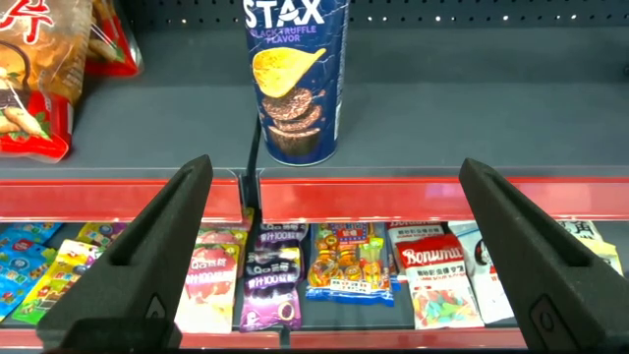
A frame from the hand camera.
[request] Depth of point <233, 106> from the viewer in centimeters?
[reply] approx. 34.5 cm
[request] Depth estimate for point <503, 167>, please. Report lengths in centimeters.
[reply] approx. 27.2 cm
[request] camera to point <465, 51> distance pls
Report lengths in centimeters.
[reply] approx. 42.2 cm
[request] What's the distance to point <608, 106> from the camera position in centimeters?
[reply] approx. 33.5 cm
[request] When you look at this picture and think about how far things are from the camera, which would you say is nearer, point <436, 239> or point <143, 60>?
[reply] point <143, 60>
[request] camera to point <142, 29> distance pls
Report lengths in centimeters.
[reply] approx. 47.0 cm
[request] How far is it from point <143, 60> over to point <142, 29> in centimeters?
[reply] approx. 9.0 cm
